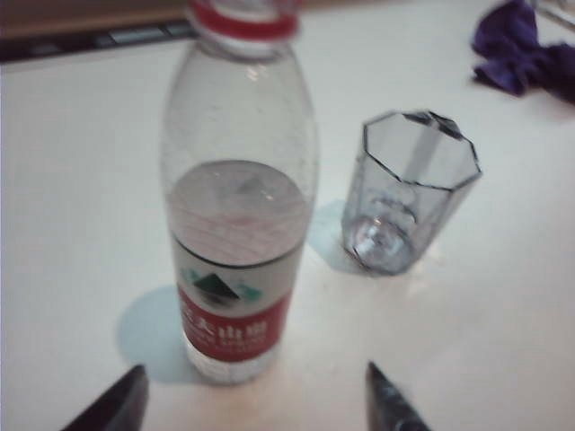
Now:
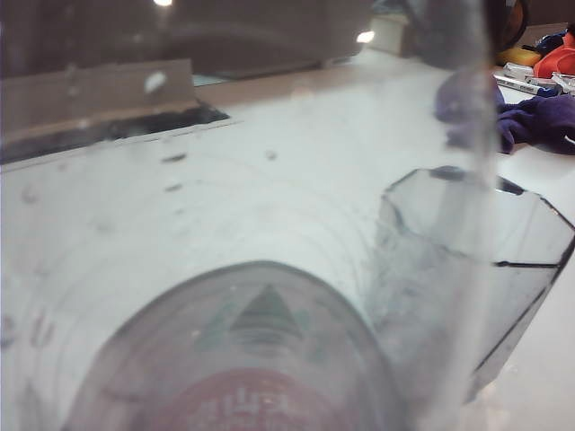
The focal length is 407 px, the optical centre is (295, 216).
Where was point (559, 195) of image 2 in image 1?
[546, 141]
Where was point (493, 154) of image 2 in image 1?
[502, 95]
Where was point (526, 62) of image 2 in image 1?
out of view
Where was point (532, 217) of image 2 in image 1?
[461, 157]
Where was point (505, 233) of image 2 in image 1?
[444, 165]
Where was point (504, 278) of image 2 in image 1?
[415, 191]
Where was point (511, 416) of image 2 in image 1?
[425, 283]
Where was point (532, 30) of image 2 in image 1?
out of view
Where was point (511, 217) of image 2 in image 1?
[450, 155]
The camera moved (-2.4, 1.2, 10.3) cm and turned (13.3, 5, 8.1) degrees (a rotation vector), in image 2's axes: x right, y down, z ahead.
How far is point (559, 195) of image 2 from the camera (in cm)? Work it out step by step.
In image 1: (546, 141)
Lens distortion: small
With the camera's turn undone = (546, 141) rotated by (-13.3, -5, -8.1) degrees = (489, 208)
Disparity in x = 489 - 559 = -70 px
Pixels from centre = 489 - 295 = 194 px
Depth = (focal length × move right - pixels from centre × move ahead) / disparity = (407 × (-2.4) - 194 × 10.3) / (-70) = (-976.8 - 1998.2) / (-70) = -2975 / (-70) = 42.5 cm
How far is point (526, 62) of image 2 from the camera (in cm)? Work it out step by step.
In image 1: out of view, so can't triangulate
Depth by eye ≈ 88.5 cm
